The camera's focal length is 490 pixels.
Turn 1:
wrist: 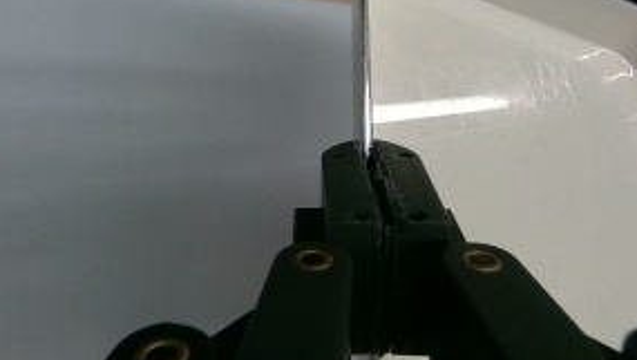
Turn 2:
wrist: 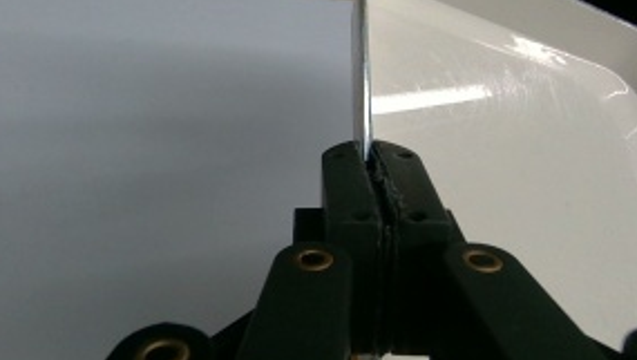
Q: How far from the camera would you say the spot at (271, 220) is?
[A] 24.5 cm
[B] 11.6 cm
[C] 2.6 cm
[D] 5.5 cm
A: A
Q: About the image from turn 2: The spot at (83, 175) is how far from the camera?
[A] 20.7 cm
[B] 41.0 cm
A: A
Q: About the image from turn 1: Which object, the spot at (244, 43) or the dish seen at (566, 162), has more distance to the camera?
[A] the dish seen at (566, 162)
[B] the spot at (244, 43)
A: B
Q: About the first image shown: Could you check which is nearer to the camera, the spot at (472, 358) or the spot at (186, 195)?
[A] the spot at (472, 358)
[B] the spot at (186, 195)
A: A
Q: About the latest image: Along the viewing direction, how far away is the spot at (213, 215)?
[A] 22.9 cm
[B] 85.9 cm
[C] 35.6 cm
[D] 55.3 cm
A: A
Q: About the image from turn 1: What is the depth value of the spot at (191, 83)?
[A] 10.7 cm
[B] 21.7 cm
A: B
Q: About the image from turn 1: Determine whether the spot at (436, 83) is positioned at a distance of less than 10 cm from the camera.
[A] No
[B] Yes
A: A
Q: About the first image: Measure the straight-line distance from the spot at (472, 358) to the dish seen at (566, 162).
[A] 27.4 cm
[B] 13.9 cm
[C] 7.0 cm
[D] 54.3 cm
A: B
